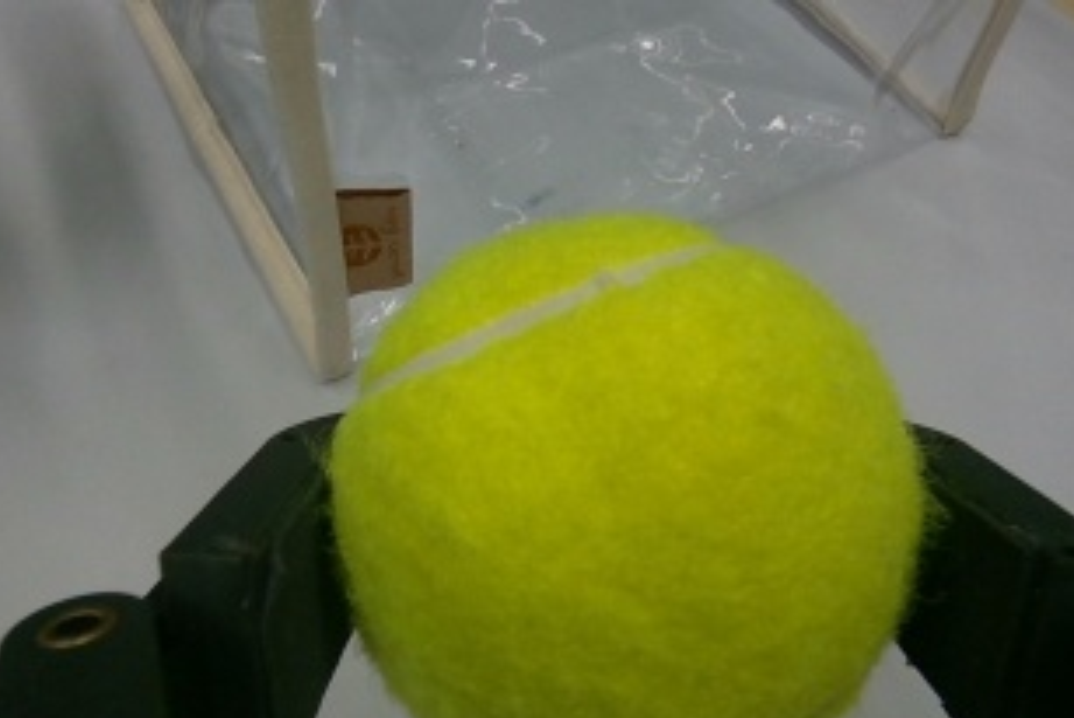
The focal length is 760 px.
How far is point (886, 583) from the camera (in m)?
0.071
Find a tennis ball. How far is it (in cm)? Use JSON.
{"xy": [624, 471], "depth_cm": 6.4}
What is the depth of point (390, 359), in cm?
7.6
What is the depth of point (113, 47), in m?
0.288
